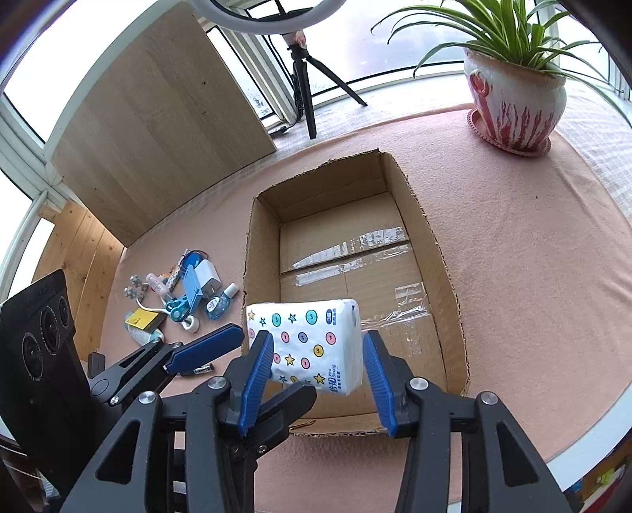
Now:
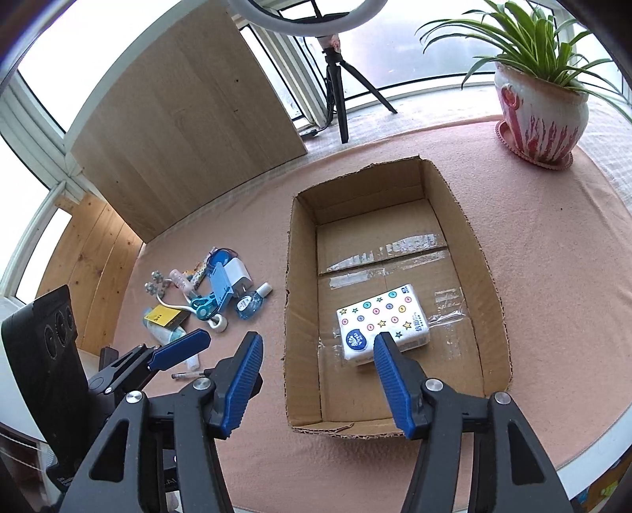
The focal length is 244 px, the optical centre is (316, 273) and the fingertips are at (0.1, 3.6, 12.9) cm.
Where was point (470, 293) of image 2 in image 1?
[430, 288]
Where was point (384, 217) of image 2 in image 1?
[346, 212]
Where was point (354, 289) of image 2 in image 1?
[315, 287]
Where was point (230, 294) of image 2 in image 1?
[200, 295]
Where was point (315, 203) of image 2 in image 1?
[276, 203]
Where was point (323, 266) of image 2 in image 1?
[285, 265]
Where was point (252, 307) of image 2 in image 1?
[220, 307]
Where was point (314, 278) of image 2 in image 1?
[276, 277]
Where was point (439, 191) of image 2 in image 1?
[398, 185]
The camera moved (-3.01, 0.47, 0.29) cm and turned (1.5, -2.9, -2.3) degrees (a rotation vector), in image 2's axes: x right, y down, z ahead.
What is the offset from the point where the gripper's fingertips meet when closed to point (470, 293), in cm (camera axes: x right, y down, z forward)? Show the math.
In image 1: (430, 288)
Lens distortion: too large to triangulate
Depth by eye: about 19.1 cm
Right of the camera: about 14.0 cm
Down from the camera: about 1.8 cm
From the fingertips = (right, down, depth) - fingertips = (14.0, 1.8, 19.1) - (0.1, 3.6, 12.9) = (13.9, -1.8, 6.2) cm
Between the fingers? no
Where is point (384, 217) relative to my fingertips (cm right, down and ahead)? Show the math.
In image 1: (346, 212)
Lens distortion: too large to triangulate
Depth by eye: about 28.7 cm
Right of the camera: about 8.3 cm
Down from the camera: about -6.9 cm
From the fingertips = (right, down, depth) - fingertips = (8.3, -6.9, 28.7) - (0.1, 3.6, 12.9) = (8.2, -10.5, 15.8) cm
Between the fingers? no
